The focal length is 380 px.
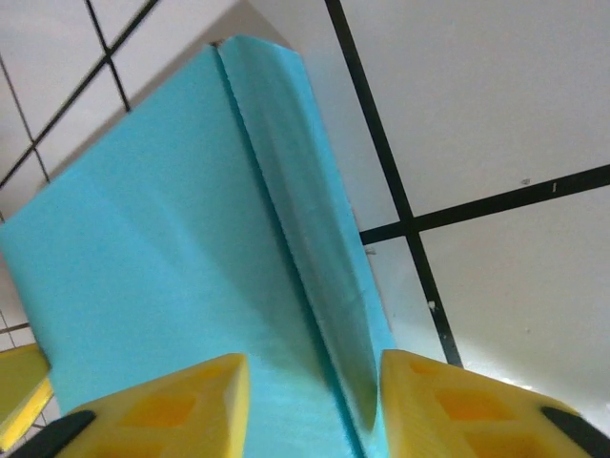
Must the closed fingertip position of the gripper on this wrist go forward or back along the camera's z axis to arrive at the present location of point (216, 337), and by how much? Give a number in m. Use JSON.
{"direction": "forward", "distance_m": 0.029}

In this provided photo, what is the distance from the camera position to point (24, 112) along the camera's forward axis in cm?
21.2

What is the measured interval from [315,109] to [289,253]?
1.61 inches

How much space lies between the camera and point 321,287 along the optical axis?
9.8cm

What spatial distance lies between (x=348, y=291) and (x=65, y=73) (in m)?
0.17

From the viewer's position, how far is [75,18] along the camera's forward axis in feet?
0.53

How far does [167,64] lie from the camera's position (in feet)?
0.45

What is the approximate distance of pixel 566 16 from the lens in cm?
7.0

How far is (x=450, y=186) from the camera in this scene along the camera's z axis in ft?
0.30

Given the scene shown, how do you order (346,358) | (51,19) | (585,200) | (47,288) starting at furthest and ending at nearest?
(47,288)
(51,19)
(346,358)
(585,200)

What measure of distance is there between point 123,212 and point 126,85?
2.11 inches

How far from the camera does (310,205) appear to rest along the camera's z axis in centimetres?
9.7

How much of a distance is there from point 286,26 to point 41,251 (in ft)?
0.56

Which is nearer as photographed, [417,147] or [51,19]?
[417,147]

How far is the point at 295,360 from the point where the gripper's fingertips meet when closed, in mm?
14

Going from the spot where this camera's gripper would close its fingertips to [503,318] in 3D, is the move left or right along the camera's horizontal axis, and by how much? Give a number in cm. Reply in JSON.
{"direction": "right", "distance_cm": 4.6}

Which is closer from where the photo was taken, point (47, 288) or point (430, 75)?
point (430, 75)

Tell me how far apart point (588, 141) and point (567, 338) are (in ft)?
0.14

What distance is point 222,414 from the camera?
0.228 ft

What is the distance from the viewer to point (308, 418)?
0.362 ft

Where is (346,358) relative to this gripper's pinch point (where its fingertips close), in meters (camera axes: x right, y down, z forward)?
(0.009, -0.002, 0.005)

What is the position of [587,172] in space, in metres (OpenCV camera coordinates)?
(0.057, -0.012, 0.075)

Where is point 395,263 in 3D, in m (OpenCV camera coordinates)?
(0.025, 0.008, 0.104)

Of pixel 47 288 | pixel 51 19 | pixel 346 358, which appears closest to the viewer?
pixel 346 358

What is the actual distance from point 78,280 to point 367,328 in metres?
0.14

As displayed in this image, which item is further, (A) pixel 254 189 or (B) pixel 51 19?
(B) pixel 51 19

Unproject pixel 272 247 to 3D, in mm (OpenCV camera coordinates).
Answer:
(-9, 4, 101)
